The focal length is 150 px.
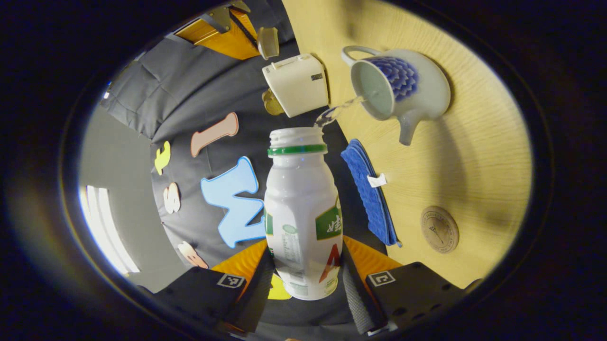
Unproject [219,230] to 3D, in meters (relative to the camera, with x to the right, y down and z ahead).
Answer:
(-0.394, 0.305, 0.580)

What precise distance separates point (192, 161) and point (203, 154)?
0.308 ft

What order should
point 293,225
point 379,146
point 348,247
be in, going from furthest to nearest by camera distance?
point 379,146 → point 348,247 → point 293,225

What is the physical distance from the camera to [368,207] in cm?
43.9

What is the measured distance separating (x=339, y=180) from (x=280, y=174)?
453 mm

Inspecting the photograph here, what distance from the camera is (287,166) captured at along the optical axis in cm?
9.1

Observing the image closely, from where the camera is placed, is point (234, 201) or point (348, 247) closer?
point (348, 247)

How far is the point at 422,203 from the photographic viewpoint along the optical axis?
191 millimetres

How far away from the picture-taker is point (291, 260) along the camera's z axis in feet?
0.310

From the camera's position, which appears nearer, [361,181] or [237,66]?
[361,181]

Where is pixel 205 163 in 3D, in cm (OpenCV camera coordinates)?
(-45.4, -5.0, 59.4)

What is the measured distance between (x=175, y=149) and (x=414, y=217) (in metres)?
1.093

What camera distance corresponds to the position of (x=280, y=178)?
0.091 m

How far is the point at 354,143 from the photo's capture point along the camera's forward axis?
1.382 feet

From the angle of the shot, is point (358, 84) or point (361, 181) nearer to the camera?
point (358, 84)

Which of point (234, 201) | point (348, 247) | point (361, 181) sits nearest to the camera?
point (348, 247)

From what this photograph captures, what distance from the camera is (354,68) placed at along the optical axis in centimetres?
9.1

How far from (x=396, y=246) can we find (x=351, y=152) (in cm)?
37.7

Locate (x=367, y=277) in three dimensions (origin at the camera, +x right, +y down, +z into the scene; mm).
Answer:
(37, 69, 62)

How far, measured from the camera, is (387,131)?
0.760 feet

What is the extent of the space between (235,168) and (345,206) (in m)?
0.451

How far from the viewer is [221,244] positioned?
58.1cm

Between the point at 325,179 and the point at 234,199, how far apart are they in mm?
566
